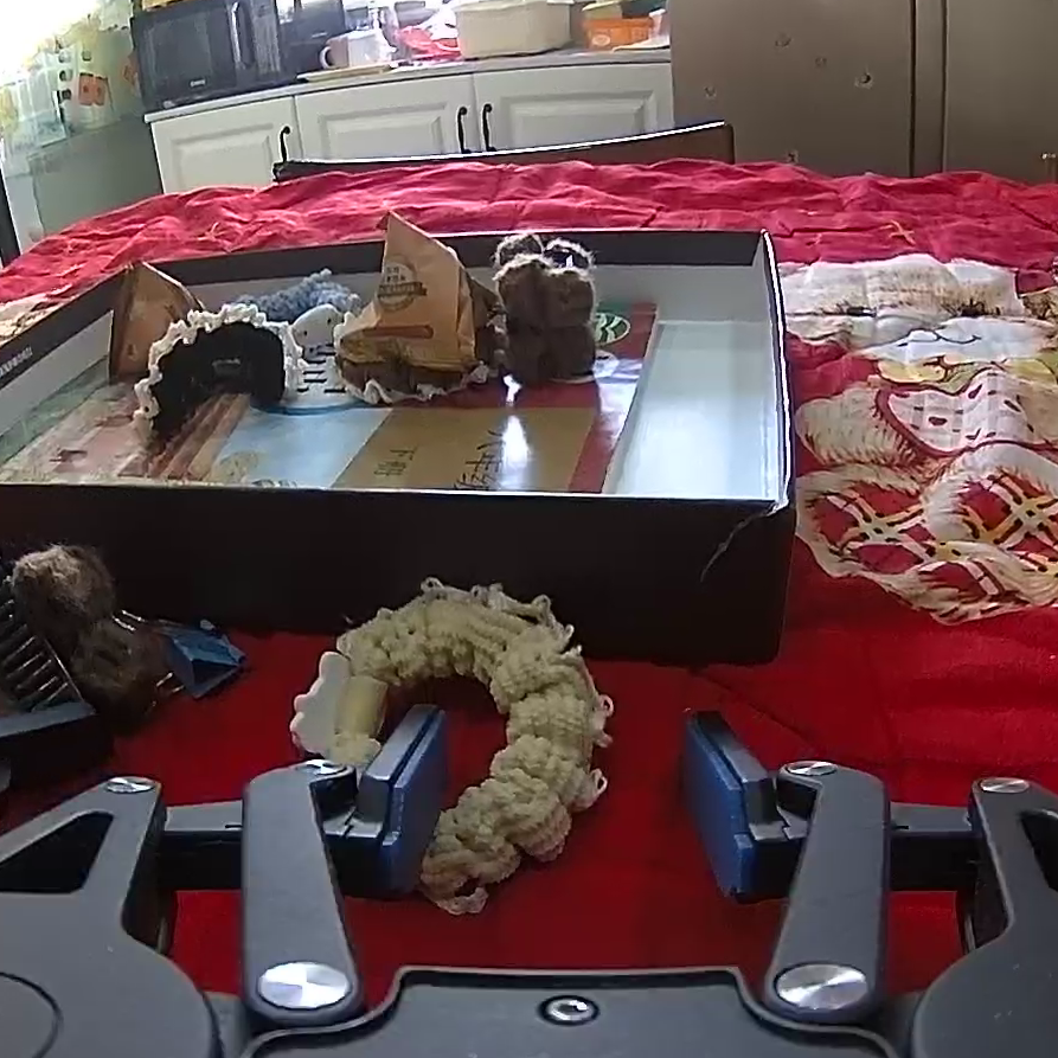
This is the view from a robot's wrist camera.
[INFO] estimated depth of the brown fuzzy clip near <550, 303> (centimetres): 29.2
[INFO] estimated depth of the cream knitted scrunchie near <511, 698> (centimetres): 15.4
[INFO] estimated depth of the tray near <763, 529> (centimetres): 17.3
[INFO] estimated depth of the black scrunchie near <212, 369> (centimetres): 29.7
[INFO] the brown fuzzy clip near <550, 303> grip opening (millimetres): 31
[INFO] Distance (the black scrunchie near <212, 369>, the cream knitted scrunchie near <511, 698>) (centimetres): 20.3
